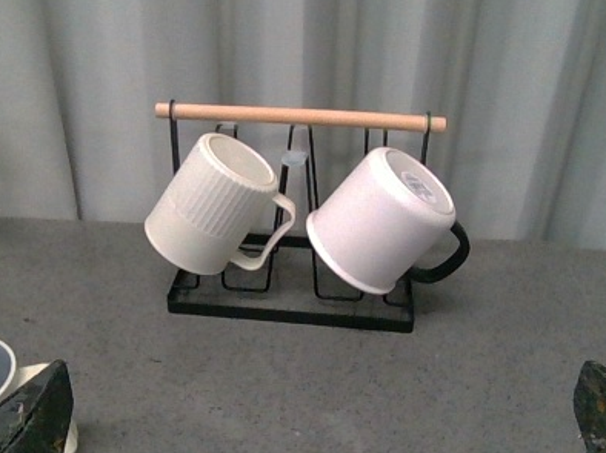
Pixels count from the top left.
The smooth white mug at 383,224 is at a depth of 46.9 centimeters.
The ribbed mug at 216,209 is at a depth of 48.6 centimeters.
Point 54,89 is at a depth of 63.7 centimeters.
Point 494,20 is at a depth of 62.5 centimeters.
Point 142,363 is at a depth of 50.1 centimeters.
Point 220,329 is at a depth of 54.4 centimeters.
